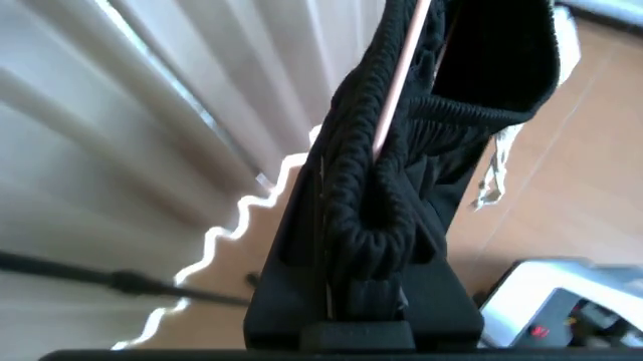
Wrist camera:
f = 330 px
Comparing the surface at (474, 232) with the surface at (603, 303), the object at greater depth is the surface at (474, 232).
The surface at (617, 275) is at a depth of 82 centimeters.
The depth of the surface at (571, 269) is 84 centimeters.
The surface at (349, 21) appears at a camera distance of 106 centimeters.
